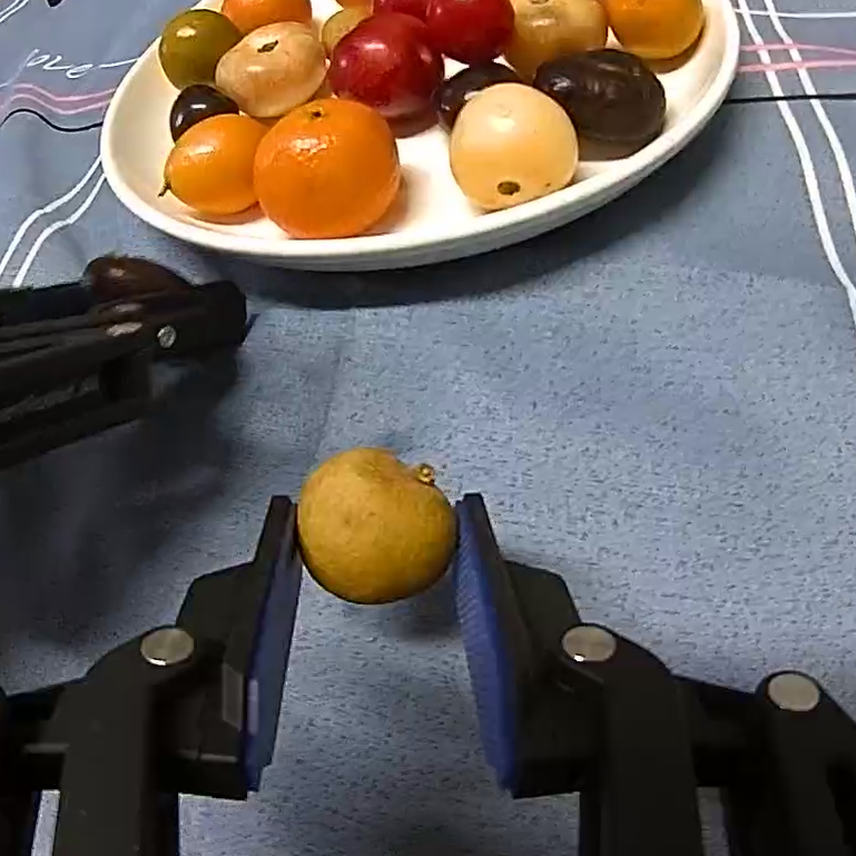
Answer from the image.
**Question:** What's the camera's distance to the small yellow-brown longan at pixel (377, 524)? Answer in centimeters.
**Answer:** Around 10.5 centimeters.

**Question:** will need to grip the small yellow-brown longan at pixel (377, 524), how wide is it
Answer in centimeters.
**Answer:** Around 2.6 centimeters.

